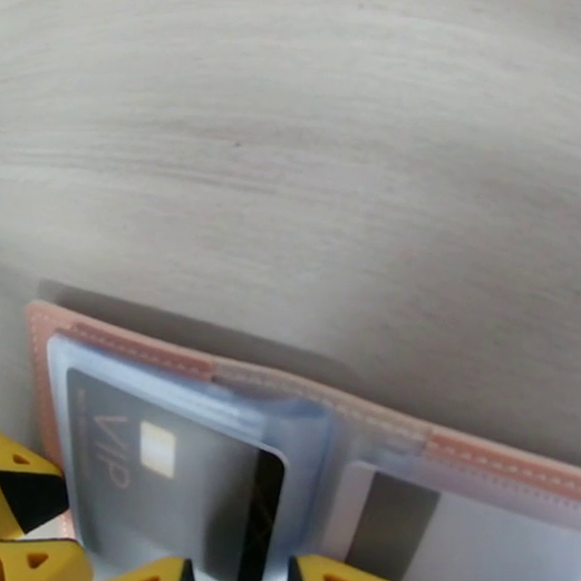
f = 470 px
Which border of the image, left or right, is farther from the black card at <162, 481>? right
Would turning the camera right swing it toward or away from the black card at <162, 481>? away from
